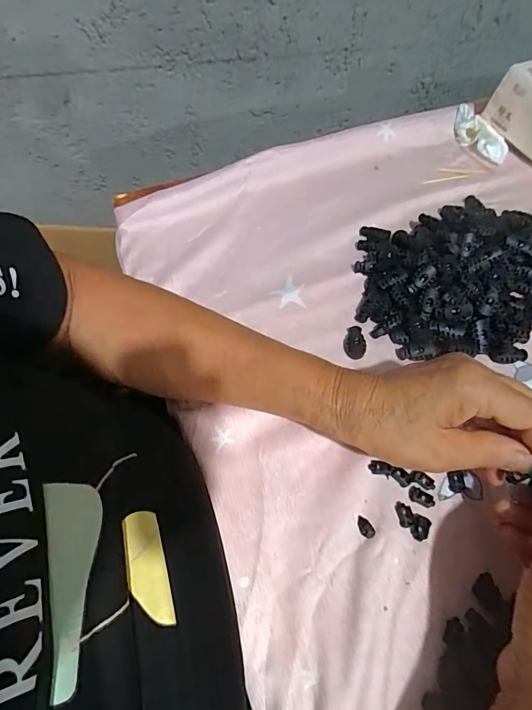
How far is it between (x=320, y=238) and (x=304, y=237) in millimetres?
16

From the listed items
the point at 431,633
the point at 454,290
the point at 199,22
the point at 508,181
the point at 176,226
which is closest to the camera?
the point at 431,633

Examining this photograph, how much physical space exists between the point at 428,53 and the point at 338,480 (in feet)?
2.626

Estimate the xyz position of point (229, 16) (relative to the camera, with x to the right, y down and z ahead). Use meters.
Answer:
(-0.055, -0.510, 0.636)

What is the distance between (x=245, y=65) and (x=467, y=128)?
40.0cm

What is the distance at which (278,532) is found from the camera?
0.287 meters

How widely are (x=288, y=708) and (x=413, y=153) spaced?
530mm

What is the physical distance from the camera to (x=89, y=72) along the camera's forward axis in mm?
652

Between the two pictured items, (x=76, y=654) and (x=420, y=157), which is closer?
(x=76, y=654)

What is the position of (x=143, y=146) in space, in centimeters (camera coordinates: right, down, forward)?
(-22.5, -38.2, 77.4)

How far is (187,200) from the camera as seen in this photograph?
434 mm

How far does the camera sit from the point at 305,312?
379mm

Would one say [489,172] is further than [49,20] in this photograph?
No

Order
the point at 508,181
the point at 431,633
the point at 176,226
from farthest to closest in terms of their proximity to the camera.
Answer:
the point at 508,181 → the point at 176,226 → the point at 431,633

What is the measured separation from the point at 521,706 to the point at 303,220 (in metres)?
0.393

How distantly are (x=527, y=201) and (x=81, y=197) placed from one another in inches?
29.92

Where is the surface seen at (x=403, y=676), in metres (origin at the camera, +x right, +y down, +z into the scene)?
(0.082, 0.191, 0.250)

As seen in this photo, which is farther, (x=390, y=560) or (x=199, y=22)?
(x=199, y=22)

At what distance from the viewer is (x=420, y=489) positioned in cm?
30.4

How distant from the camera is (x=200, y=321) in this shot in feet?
0.992

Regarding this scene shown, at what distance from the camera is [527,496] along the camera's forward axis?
0.883 feet

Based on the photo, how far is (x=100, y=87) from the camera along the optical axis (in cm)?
67.3

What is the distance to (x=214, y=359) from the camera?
11.42 inches
